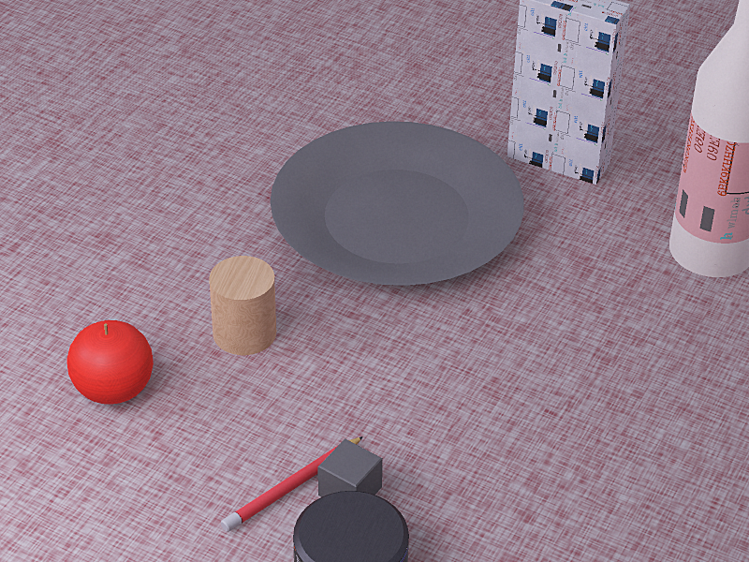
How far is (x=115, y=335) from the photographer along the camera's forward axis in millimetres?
1420

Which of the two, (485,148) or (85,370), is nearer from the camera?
(85,370)

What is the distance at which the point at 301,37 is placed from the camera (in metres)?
1.83

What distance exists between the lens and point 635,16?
1.87 meters

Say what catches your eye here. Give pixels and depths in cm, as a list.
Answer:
- cylinder (242, 304): 145.6 cm
- plate (397, 203): 163.5 cm

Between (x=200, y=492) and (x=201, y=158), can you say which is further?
(x=201, y=158)

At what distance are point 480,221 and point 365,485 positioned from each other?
1.125 feet

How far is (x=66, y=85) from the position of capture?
5.795 feet

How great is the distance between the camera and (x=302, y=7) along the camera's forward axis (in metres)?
1.87

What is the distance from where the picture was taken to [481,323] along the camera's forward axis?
1.53 meters

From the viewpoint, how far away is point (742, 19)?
4.669ft

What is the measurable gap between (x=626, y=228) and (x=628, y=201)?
3.7 centimetres

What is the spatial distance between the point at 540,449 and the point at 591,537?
94mm

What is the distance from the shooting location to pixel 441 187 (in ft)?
5.42

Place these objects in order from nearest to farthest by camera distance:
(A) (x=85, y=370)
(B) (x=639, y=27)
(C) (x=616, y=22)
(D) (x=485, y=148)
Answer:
1. (A) (x=85, y=370)
2. (C) (x=616, y=22)
3. (D) (x=485, y=148)
4. (B) (x=639, y=27)

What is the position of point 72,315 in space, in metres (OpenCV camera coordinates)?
(-0.257, 0.029, 1.527)

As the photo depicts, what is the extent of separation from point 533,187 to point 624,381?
25.6cm

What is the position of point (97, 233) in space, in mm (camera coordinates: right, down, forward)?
(-248, -42, 1605)
